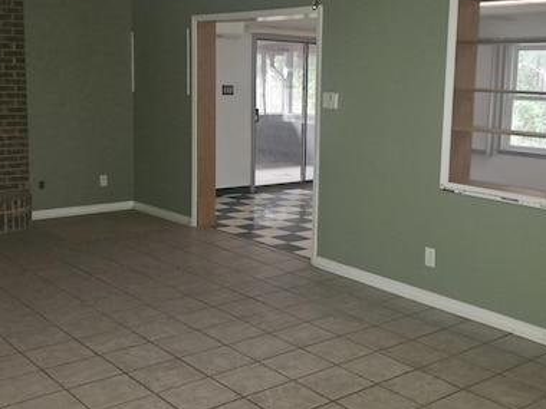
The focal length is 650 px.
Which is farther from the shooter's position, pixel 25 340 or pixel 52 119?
pixel 52 119

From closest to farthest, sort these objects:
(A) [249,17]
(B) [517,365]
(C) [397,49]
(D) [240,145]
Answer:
(B) [517,365], (C) [397,49], (A) [249,17], (D) [240,145]

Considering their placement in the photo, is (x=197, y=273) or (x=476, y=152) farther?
(x=476, y=152)

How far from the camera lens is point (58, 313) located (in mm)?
3996

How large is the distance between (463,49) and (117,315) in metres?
2.57

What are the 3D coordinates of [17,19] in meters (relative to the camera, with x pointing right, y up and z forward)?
(-2.24, 1.65, 5.97)

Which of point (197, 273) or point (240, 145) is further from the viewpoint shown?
point (240, 145)

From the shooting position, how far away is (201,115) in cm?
606

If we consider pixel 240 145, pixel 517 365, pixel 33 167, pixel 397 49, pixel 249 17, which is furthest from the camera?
pixel 240 145

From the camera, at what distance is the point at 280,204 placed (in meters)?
7.23

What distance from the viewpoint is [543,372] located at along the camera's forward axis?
10.3 ft

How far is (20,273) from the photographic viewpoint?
15.7ft

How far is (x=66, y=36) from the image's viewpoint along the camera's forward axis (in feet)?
20.7

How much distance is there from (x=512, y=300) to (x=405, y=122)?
49.8 inches

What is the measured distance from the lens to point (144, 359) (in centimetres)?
337

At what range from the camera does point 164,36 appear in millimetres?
6292

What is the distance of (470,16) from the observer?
3744 millimetres

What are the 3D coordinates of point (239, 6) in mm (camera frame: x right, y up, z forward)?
(-275, 1627, 5329)

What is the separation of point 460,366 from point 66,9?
16.2ft

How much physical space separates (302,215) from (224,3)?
7.44 ft

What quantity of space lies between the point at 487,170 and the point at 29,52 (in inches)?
189

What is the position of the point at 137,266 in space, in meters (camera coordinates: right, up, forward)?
(-0.98, -0.44, 4.95)

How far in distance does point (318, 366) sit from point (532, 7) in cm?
430
